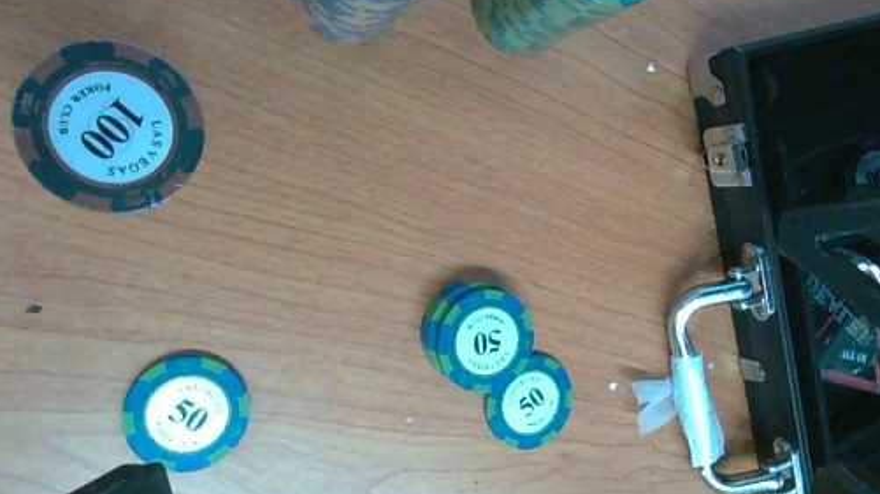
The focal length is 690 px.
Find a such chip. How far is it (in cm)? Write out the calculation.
Location: (108, 120)
Opposite edges: (46, 189), (169, 66)
Apparent size = sqrt((169 - 46)^2 + (189 - 66)^2) = 174 px
Actual size: about 3.9 cm
Depth = focal length * actual size / apparent size = 690 * 3.9 / 174 = 15.5 cm
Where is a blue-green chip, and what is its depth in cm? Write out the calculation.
Location: (185, 415)
Opposite edges: (187, 354), (187, 472)
Apparent size = 472 - 354 = 118 px
Actual size: about 4.0 cm
Depth = focal length * actual size / apparent size = 690 * 4.0 / 118 = 23.4 cm
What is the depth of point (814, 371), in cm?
30.6
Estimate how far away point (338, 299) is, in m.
0.251
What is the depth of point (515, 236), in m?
0.279
